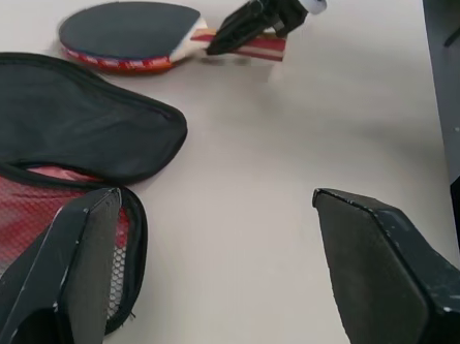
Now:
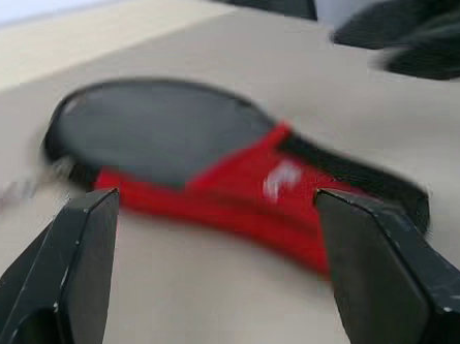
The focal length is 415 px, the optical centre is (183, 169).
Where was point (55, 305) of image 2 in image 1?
on the gripper
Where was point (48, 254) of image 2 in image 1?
on the gripper
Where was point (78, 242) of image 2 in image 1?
on the gripper
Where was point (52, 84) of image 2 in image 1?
out of view
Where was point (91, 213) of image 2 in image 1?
on the gripper
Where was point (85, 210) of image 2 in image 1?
on the gripper
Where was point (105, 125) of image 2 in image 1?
out of view
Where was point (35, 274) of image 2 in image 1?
on the gripper
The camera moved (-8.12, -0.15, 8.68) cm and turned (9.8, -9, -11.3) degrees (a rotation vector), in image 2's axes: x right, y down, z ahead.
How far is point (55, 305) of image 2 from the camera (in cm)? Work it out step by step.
Same point in image 1: it moves with the camera, so can't triangulate
Depth by eye ≈ 6.1 cm
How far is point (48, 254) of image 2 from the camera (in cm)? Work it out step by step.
Same point in image 1: it moves with the camera, so can't triangulate
Depth by eye ≈ 6.8 cm
